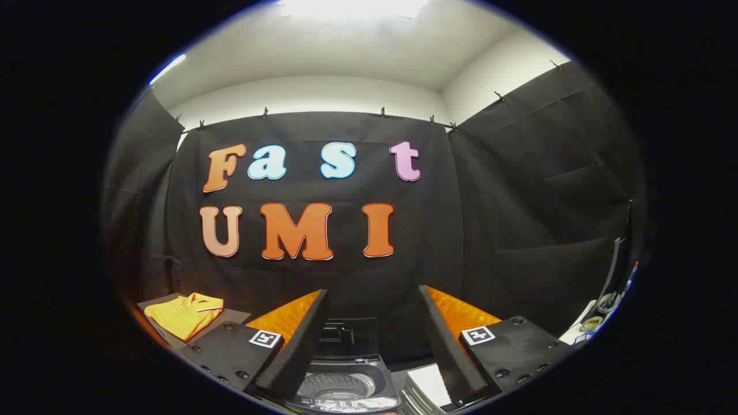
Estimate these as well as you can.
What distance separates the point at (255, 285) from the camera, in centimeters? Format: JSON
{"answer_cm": 76.9}
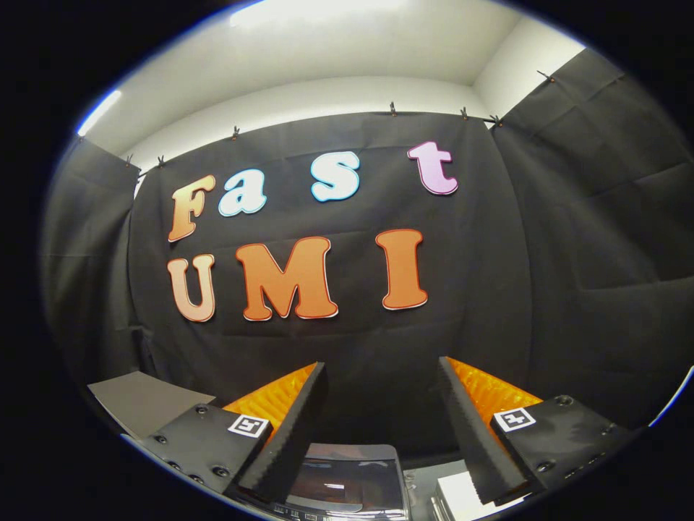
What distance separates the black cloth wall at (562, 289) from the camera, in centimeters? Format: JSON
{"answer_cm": 58.3}
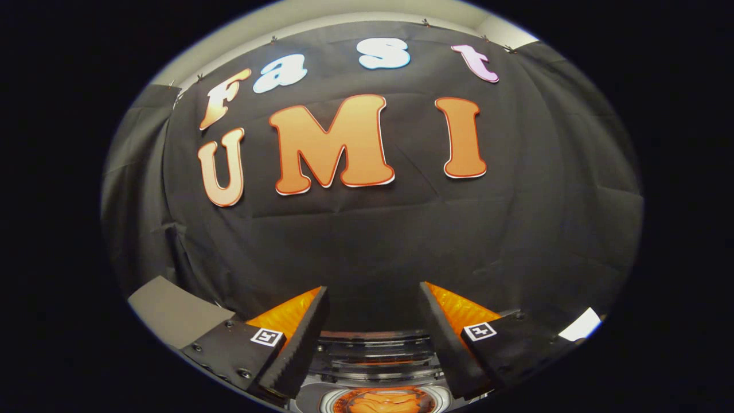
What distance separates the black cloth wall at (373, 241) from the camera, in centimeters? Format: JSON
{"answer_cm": 56.9}
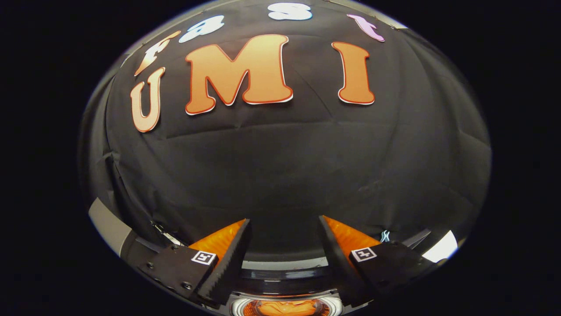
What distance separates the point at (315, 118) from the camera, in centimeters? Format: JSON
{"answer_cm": 42.3}
